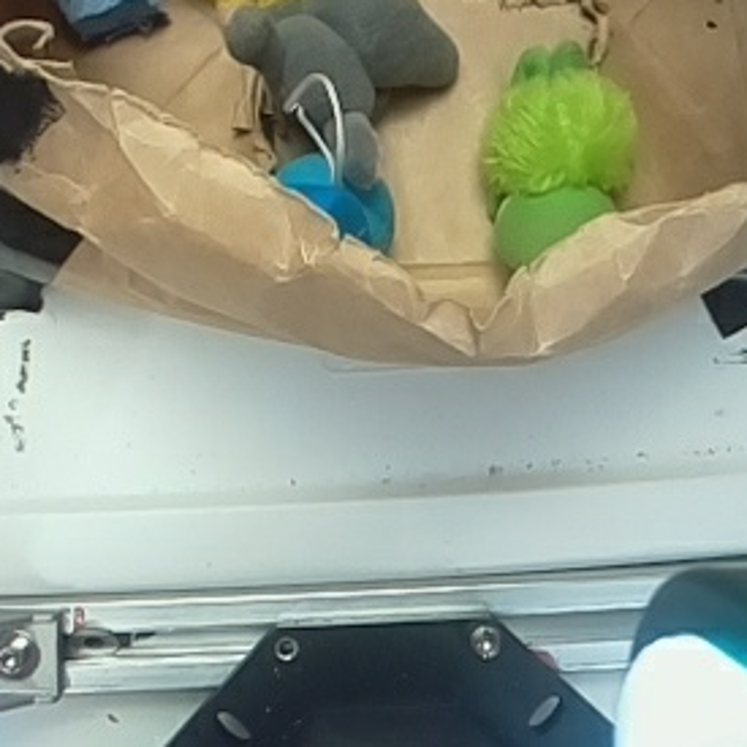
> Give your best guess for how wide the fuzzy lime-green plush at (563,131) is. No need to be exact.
40 mm
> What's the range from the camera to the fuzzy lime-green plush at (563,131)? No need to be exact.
247 mm
